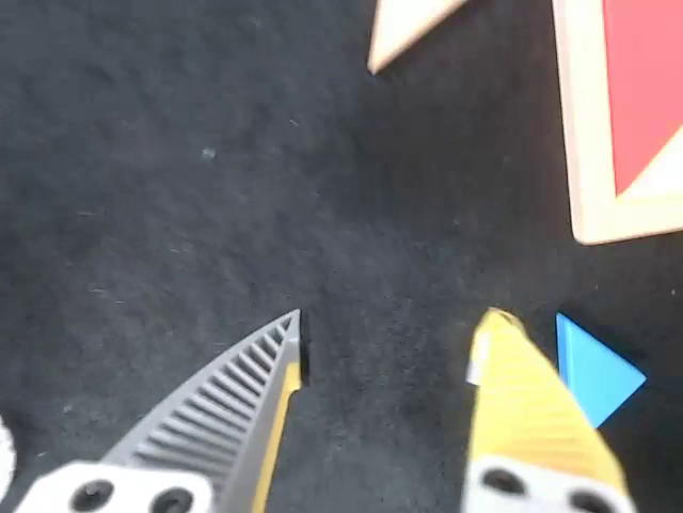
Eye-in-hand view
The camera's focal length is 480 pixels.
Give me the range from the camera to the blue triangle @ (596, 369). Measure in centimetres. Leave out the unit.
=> 15.7
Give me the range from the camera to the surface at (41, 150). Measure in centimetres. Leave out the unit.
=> 16.1
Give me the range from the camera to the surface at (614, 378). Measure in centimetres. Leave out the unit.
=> 15.8
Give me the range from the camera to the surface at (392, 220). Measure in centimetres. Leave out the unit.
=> 15.7
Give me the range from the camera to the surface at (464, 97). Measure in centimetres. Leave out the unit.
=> 14.5
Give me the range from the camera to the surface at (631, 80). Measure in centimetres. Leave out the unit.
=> 13.7
